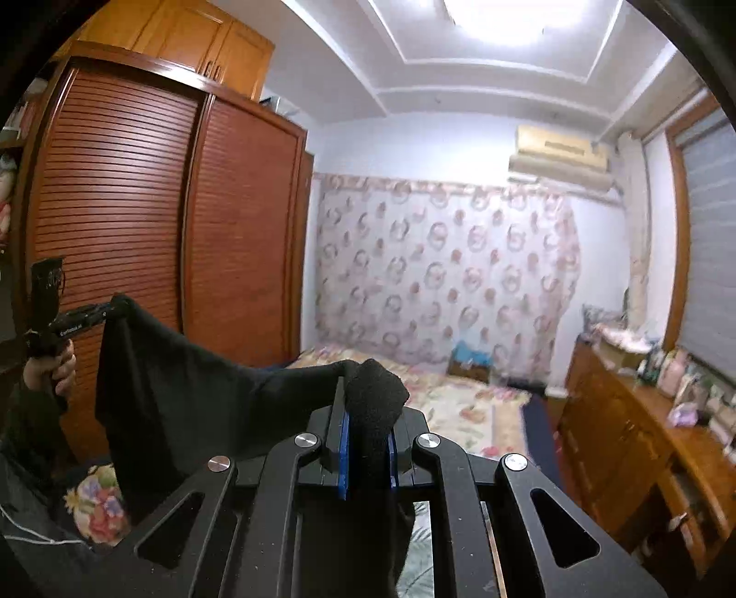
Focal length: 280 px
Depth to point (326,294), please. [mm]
2477 mm
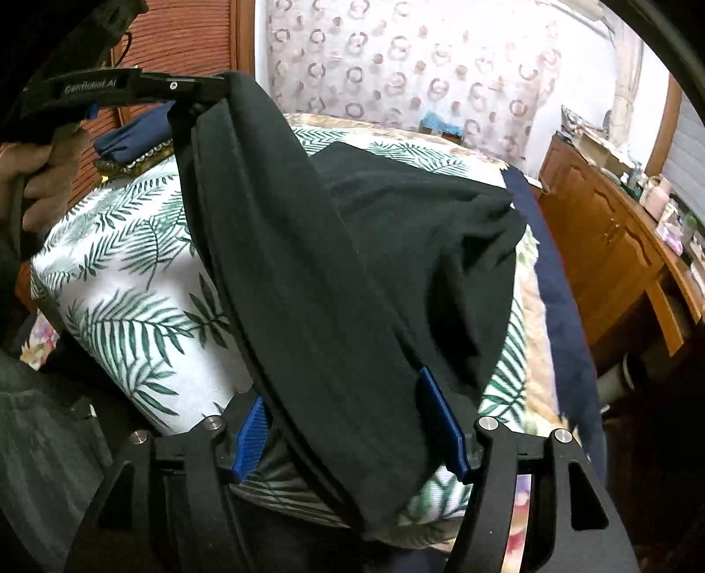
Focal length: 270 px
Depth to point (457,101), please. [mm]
1444 mm
